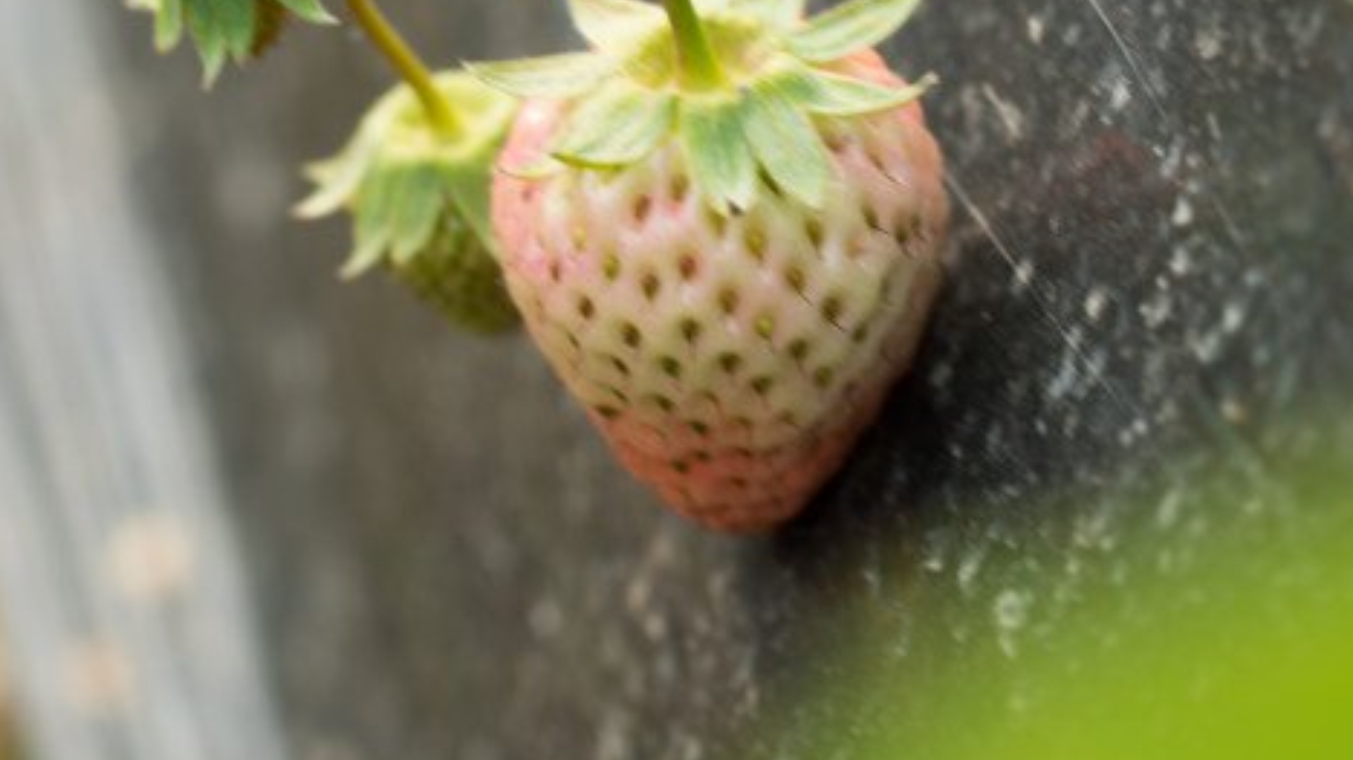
What's the 3D distance the strawberry calyx near (750, 82) to the strawberry near (724, 232)? (Unit: m) Leave out the unit.
0.010
Tell me how far into the scene the strawberry near (724, 232) sits, measured from the camera. (Unit: m) Leave out the unit.
0.235
Is it more than 0.54 m from the camera to the spot at pixel (987, 524)? (yes/no)
No
What is the Euclidean distance between the spot at pixel (727, 252) and the spot at pixel (987, 524)? (Unit: m) Leave out the unit.
0.029
Kindly provide the distance between the spot at pixel (729, 148) and the spot at pixel (842, 564). (Unit: m) Leave out the unit.
0.046
Is the strawberry calyx near (750, 82) less than 0.1 m from the camera? (yes/no)
No
What's the distance from my viewpoint to the spot at pixel (727, 252)? (Unit: m) Leave out the unit.
0.236
